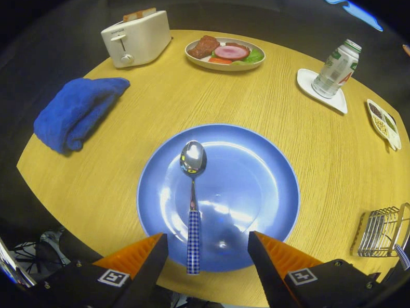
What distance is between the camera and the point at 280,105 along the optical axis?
292 millimetres

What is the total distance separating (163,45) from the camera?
0.373m

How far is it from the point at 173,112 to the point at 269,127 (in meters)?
0.164

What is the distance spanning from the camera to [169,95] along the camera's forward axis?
305 millimetres

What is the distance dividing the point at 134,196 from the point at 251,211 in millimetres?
160

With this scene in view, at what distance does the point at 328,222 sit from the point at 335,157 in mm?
130

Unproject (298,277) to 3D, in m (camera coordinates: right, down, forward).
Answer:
(0.049, 0.073, 0.056)

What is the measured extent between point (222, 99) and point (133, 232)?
288 millimetres

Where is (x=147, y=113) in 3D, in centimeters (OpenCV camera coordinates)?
(-10.4, -8.5, 28.6)

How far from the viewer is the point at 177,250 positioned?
0.167 metres

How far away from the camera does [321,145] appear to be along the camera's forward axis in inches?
9.82

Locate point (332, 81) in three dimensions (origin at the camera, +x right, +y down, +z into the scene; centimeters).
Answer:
(26.8, -19.1, 25.8)

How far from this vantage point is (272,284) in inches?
2.73

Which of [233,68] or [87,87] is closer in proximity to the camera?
[87,87]

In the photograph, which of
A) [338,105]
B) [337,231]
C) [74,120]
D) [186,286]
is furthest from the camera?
[338,105]

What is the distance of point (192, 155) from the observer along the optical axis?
216 millimetres

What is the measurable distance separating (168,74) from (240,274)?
440mm

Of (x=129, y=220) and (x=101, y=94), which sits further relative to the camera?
(x=101, y=94)

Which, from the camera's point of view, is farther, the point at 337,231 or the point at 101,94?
the point at 101,94

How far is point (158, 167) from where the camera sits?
213mm

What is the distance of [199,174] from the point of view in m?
0.219

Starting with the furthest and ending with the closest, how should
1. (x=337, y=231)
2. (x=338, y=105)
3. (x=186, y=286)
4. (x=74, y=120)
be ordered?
(x=338, y=105) > (x=74, y=120) > (x=337, y=231) > (x=186, y=286)

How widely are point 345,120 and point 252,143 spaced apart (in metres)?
0.262
